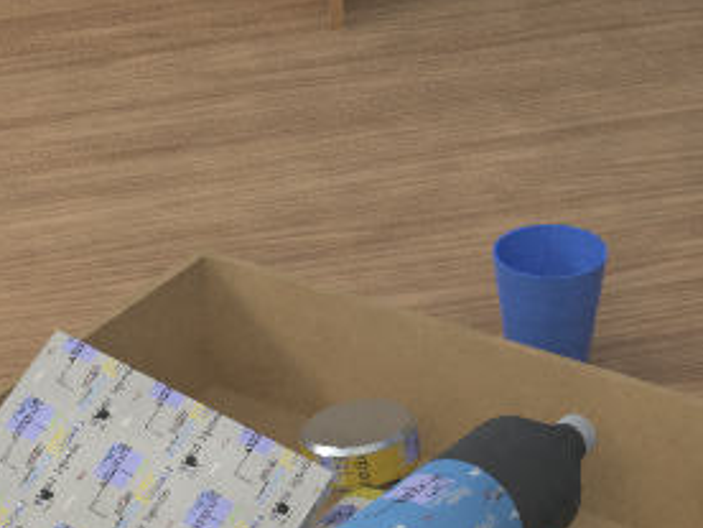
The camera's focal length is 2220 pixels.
The camera sees point (126, 233) at a depth of 2.00 m.
Measured point to point, the cup seen at (551, 299) and point (597, 371) are 0.17 m apart.
The estimated depth of the cup seen at (551, 299) from the camera is 1.70 m.
Seen from the camera, point (424, 503) lies at a depth of 1.32 m.
The camera sees point (225, 322) at a depth of 1.73 m.
The depth gap between point (597, 371) and the farther point (632, 128) is 0.62 m.
Of point (225, 383) and point (92, 519), the one with the larger depth is point (225, 383).
